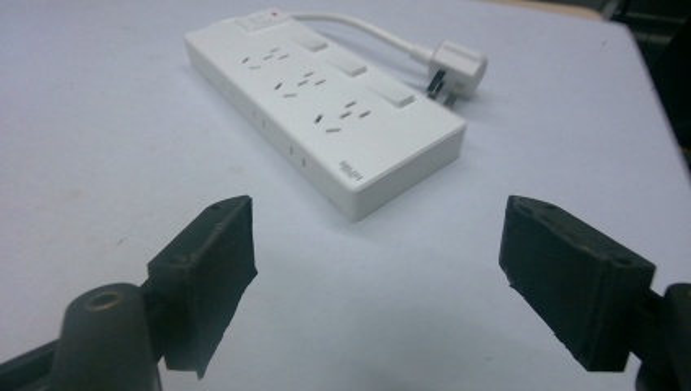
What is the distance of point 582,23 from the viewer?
1.033 ft

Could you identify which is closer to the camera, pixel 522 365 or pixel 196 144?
pixel 522 365

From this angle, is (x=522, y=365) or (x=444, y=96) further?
(x=444, y=96)

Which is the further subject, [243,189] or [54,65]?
[54,65]

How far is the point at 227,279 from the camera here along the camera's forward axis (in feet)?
0.259

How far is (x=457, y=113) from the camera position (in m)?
0.235

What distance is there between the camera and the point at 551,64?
27.1 cm

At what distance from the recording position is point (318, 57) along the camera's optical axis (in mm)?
240

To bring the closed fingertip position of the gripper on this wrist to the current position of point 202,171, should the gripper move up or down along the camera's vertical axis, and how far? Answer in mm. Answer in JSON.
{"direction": "up", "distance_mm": 20}

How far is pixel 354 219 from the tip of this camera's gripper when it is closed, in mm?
63

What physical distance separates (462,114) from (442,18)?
0.494 feet

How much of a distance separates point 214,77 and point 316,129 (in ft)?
0.367

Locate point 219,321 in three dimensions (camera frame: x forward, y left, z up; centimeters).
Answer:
(7.5, 2.7, -2.7)

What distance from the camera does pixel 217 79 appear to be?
0.816ft

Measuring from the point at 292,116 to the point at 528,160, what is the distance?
0.451ft

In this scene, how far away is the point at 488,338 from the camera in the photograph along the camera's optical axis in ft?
0.451

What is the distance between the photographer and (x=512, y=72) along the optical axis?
26.5 cm

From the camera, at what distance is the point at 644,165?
0.198 meters

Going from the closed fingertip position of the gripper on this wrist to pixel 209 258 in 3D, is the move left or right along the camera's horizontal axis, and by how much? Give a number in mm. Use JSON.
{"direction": "left", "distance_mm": 36}

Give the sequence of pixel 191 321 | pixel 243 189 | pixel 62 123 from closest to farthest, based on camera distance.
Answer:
pixel 191 321
pixel 243 189
pixel 62 123

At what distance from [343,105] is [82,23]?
0.330m

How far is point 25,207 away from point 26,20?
0.304 m

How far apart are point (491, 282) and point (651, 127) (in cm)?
16.3

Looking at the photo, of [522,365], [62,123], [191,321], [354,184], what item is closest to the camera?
[191,321]

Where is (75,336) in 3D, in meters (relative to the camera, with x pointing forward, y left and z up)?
(0.054, 0.041, -0.022)

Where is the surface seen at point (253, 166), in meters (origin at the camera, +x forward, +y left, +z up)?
(0.206, 0.053, 0.016)

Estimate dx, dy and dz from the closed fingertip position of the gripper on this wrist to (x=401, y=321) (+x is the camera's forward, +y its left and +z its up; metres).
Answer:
(0.031, -0.014, -0.045)
